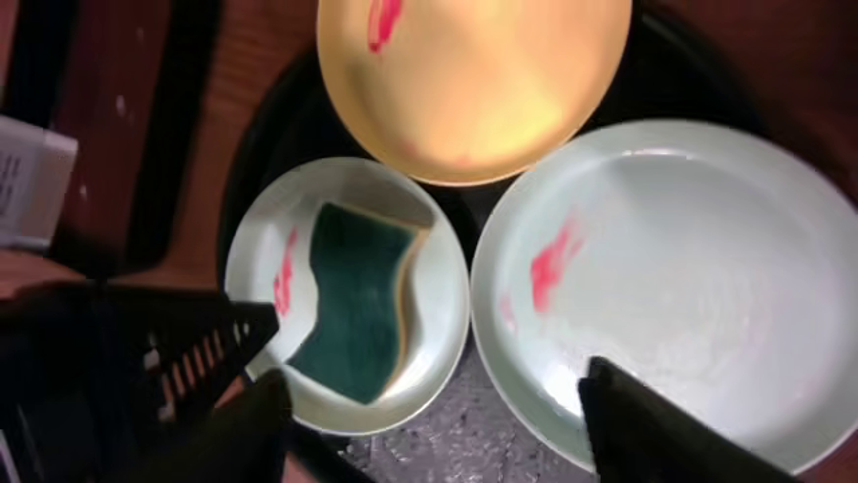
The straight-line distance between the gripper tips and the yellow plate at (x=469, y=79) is 0.22 m.
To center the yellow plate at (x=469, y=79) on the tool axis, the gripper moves 0.03 m right and 0.05 m up.
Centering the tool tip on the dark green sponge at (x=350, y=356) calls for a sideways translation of 0.05 m left.
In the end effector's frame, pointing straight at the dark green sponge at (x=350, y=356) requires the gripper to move down.
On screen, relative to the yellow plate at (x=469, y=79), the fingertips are lower.
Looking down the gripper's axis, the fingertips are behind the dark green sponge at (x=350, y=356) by 0.14 m.
